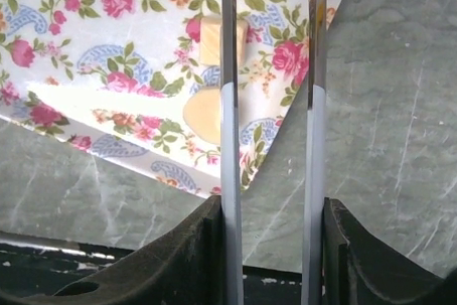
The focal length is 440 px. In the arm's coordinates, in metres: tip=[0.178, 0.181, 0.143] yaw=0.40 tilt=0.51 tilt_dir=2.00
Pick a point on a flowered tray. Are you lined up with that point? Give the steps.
Flowered tray: at (10, 26)
Where the gripper would land: (287, 111)
Error right in the picture ≈ -0.161 m
Error up in the picture ≈ 0.050 m
Picture right, in the arm's axes = (cos(yaw), sin(yaw)) = (cos(0.40), sin(0.40)) = (0.921, 0.389)
Picture up, in the arm's axes = (-sin(yaw), cos(yaw)) = (-0.389, 0.921)
Move = error right × picture right + error up × picture up = -0.161 × (0.921, 0.389) + 0.050 × (-0.389, 0.921) = (-0.168, -0.017) m
Target = tip + move = (0.178, 0.181) + (-0.168, -0.017) = (0.010, 0.164) m
Length of the move = √((-0.168)² + (-0.017)²) = 0.169 m
Lined up (within 0.02 m)? 0.169 ≥ 0.02, so no
